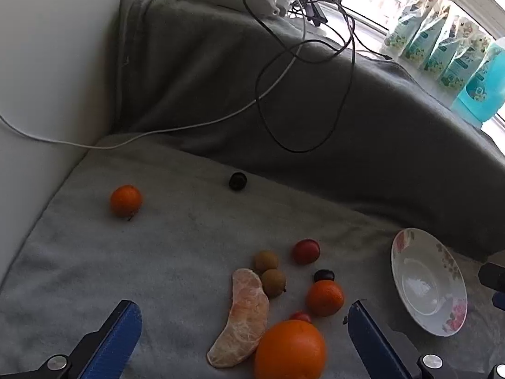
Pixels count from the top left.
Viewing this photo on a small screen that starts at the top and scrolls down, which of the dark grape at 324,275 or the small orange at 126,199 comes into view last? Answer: The dark grape.
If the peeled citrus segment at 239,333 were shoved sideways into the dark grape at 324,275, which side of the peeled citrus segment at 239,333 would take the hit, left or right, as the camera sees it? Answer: Right.
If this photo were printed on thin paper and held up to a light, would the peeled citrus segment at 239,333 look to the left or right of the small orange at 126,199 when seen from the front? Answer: Right.
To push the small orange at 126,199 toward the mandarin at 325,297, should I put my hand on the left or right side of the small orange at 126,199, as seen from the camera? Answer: Left.
